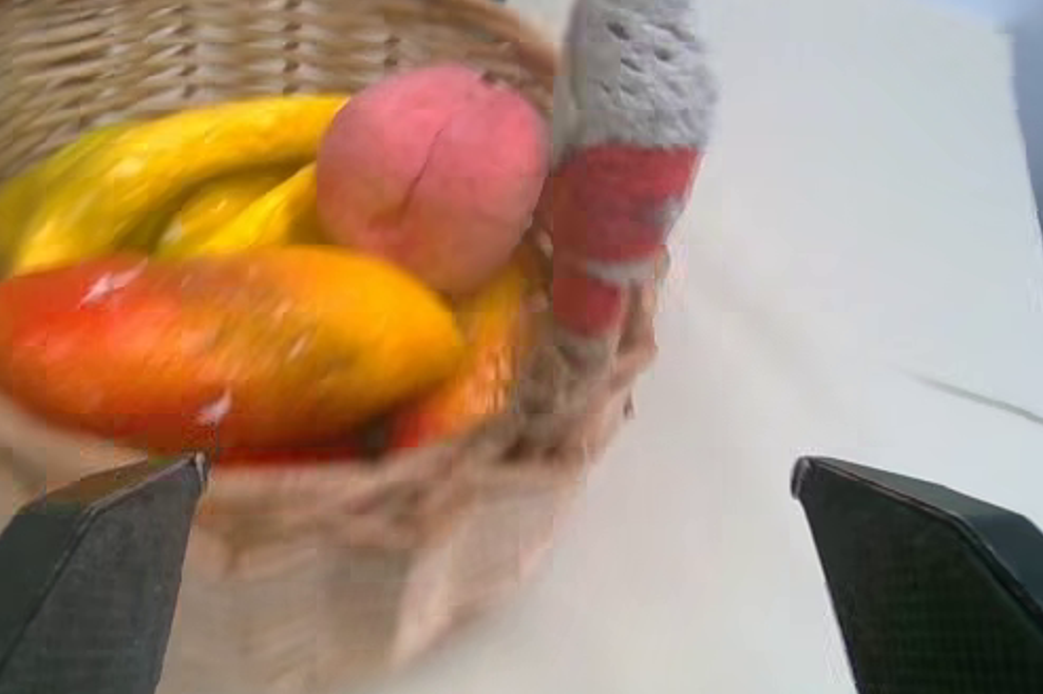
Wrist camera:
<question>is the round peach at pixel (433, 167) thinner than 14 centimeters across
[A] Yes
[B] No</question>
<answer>A</answer>
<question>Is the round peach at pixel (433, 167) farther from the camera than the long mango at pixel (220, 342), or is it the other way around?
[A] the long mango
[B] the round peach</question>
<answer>B</answer>
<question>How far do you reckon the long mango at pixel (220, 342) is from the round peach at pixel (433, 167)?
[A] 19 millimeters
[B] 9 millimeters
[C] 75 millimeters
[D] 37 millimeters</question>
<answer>C</answer>
